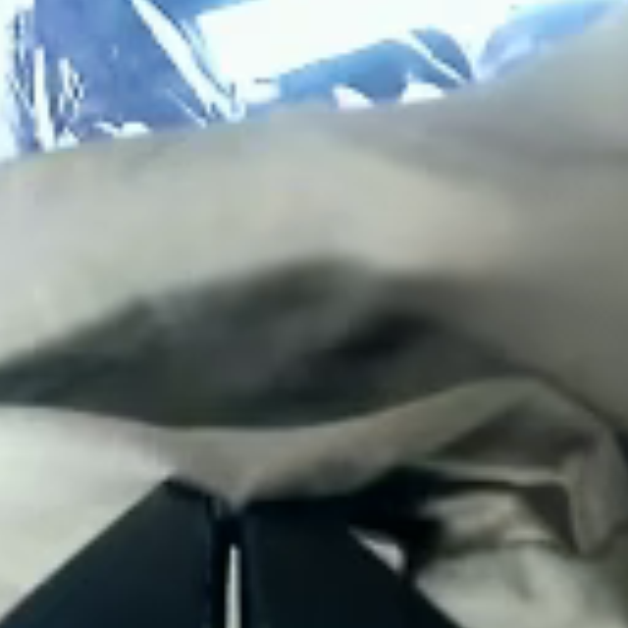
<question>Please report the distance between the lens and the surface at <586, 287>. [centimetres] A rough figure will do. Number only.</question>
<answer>19</answer>
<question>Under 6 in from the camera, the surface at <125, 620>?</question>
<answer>Yes</answer>
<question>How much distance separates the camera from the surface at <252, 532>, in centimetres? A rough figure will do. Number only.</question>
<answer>14</answer>
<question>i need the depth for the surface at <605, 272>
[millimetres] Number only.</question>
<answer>191</answer>
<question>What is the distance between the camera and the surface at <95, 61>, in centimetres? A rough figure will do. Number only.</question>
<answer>24</answer>
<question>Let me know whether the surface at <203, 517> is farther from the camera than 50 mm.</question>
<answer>Yes</answer>
